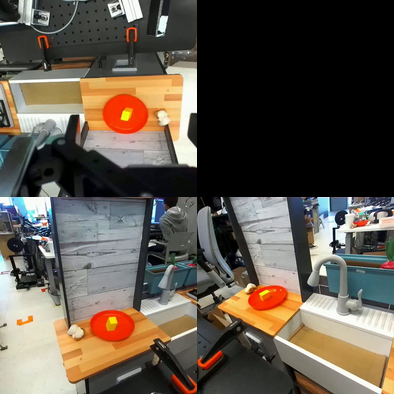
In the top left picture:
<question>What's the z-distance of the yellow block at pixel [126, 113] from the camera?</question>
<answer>32.0 inches</answer>
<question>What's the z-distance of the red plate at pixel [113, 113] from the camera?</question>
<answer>33.5 inches</answer>
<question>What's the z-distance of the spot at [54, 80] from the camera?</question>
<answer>34.9 inches</answer>
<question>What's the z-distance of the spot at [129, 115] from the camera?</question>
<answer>32.0 inches</answer>
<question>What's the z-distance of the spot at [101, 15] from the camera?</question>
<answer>23.8 inches</answer>
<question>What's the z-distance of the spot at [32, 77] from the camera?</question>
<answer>37.9 inches</answer>
